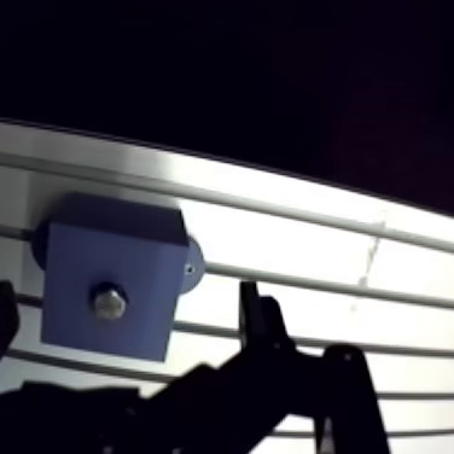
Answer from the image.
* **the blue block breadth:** 7 cm.
